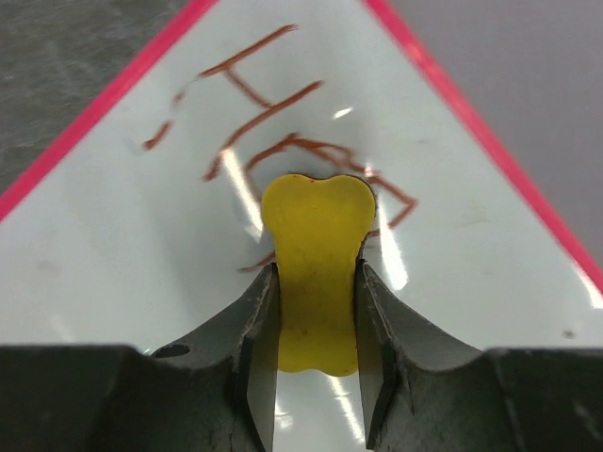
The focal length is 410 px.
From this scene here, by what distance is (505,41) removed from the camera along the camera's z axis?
33.3cm

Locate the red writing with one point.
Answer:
(251, 89)

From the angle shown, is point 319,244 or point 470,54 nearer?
point 319,244

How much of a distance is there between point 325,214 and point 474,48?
0.309 metres

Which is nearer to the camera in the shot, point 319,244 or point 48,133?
point 319,244

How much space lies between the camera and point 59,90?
274mm

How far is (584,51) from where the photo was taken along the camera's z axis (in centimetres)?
28.3

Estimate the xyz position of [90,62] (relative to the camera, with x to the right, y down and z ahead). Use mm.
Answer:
(-143, -112, 285)

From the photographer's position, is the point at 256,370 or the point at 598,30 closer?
the point at 256,370

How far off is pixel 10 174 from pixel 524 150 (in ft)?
1.254

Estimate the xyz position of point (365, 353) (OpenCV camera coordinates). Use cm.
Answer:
(1.7, 3.4, 10.6)

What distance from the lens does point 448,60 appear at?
38.7cm

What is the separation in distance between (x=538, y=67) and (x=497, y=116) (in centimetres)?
5.3

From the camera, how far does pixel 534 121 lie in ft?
1.081

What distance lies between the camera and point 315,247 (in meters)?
0.139

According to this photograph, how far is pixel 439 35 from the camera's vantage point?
387 mm

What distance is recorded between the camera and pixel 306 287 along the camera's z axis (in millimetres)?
139
